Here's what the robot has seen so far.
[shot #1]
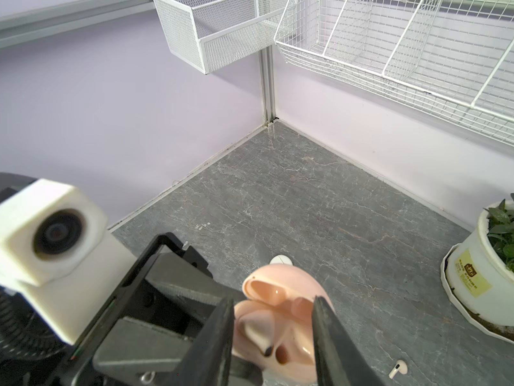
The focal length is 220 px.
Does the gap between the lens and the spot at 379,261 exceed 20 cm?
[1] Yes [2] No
[1] Yes
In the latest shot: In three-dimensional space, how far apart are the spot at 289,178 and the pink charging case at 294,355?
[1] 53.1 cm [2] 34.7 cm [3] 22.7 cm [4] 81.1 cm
[1] 53.1 cm
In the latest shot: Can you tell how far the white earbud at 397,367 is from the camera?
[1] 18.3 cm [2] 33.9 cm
[2] 33.9 cm
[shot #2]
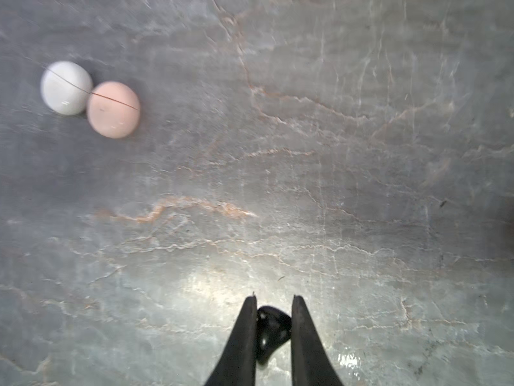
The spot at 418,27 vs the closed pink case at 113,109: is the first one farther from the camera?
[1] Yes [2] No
[2] No
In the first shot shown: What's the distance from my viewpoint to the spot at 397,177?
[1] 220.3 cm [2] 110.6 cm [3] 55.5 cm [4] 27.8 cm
[3] 55.5 cm
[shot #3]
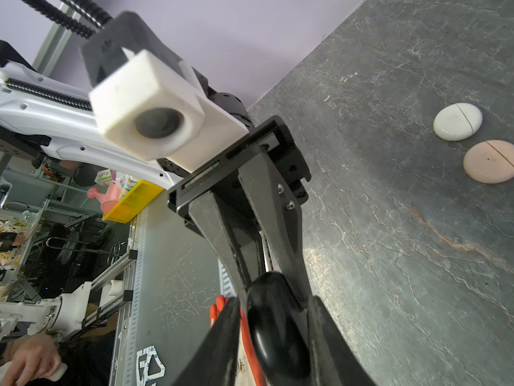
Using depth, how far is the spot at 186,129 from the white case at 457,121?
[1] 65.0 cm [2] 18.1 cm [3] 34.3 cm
[3] 34.3 cm
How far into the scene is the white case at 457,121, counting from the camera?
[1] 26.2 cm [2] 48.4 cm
[1] 26.2 cm
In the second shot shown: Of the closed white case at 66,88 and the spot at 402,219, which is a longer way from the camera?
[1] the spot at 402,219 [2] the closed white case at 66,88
[2] the closed white case at 66,88
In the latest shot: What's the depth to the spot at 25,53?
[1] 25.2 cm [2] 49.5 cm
[2] 49.5 cm
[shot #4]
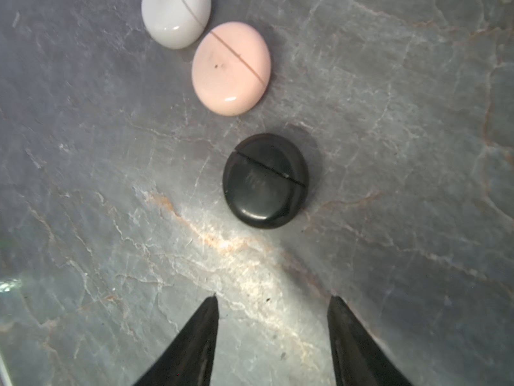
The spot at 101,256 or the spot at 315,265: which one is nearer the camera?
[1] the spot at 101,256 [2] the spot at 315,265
[2] the spot at 315,265
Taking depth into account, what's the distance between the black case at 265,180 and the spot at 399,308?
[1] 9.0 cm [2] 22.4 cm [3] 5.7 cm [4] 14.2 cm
[1] 9.0 cm
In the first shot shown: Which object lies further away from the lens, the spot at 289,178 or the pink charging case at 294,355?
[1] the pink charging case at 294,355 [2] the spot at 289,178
[2] the spot at 289,178
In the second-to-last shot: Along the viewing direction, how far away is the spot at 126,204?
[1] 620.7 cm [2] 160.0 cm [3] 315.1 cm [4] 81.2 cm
[4] 81.2 cm
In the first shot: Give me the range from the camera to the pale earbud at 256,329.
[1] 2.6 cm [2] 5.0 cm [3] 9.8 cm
[3] 9.8 cm
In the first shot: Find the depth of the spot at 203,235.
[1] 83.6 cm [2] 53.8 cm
[2] 53.8 cm
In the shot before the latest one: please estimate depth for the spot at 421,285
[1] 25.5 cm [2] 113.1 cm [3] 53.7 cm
[1] 25.5 cm
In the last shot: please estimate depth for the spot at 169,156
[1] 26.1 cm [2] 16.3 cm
[2] 16.3 cm
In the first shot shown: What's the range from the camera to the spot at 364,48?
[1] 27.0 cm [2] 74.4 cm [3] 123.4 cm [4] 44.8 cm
[4] 44.8 cm
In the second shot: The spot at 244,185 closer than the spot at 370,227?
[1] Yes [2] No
[2] No
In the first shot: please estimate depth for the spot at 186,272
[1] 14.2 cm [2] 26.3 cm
[1] 14.2 cm
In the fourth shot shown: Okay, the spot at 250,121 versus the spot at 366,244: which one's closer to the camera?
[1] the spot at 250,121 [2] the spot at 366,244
[2] the spot at 366,244
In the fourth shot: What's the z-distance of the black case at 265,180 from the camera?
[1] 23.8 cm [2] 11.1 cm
[2] 11.1 cm
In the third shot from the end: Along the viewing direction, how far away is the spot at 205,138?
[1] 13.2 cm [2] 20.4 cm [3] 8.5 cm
[2] 20.4 cm
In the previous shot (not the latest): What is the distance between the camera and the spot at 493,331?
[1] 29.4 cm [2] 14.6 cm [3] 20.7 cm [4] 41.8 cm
[3] 20.7 cm
